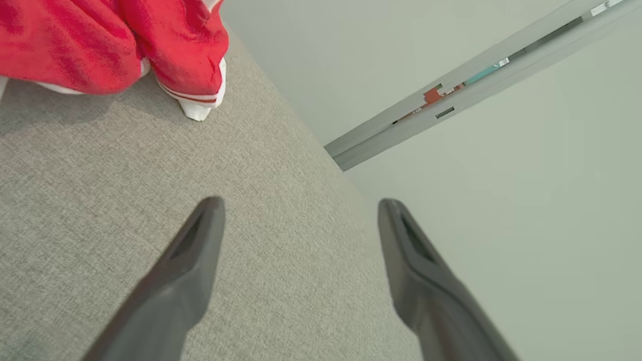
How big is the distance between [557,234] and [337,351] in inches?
30.29

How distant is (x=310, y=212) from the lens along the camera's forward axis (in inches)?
13.64

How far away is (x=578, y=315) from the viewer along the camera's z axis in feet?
3.253

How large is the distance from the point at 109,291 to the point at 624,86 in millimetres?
839

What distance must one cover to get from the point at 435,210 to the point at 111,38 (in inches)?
31.26

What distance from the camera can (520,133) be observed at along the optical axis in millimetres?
760

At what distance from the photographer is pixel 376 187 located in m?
0.854

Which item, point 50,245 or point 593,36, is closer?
point 50,245

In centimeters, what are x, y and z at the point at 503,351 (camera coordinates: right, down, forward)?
(3.1, 2.9, 6.7)

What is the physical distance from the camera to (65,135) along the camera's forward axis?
179 millimetres

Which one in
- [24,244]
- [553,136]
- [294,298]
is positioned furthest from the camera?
[553,136]

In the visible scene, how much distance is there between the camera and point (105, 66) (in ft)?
0.555

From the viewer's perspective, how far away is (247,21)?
0.690 meters

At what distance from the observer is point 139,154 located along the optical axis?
0.696ft

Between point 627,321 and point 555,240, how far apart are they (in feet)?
1.136

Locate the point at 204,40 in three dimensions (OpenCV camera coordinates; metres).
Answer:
(-0.070, -0.084, 0.227)

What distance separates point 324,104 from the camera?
761 millimetres

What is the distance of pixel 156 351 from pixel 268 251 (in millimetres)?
205

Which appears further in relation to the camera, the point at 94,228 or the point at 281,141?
the point at 281,141

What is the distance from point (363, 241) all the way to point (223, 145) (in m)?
0.205

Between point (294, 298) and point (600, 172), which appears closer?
point (294, 298)

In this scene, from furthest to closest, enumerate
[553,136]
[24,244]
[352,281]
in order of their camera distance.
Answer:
[553,136] > [352,281] > [24,244]

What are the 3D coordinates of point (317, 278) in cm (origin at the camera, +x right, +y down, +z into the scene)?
(-0.3, 7.8, 30.5)
